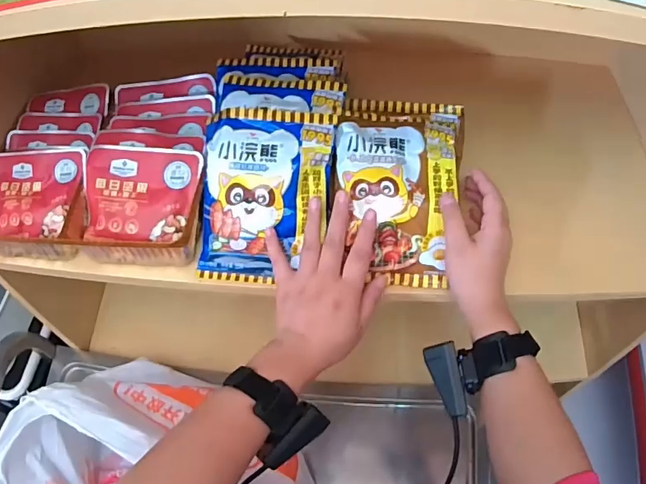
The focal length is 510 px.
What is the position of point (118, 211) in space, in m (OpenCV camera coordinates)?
(-0.209, -0.028, 0.490)

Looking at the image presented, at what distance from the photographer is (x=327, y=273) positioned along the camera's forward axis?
448 millimetres

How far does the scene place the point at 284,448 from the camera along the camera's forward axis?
16.23 inches

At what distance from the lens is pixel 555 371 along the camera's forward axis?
0.752m

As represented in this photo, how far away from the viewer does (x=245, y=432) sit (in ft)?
1.231

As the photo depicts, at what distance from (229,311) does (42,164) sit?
1.171ft

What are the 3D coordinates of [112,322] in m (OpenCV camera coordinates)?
(-0.352, 0.141, 0.796)

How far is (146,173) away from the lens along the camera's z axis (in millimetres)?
501

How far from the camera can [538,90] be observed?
2.068 ft

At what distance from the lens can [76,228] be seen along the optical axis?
48.1cm

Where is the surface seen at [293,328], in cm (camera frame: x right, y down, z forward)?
(-2.6, 7.6, 44.2)

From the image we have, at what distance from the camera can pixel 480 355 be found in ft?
1.365

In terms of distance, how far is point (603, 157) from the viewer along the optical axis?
56.4 centimetres
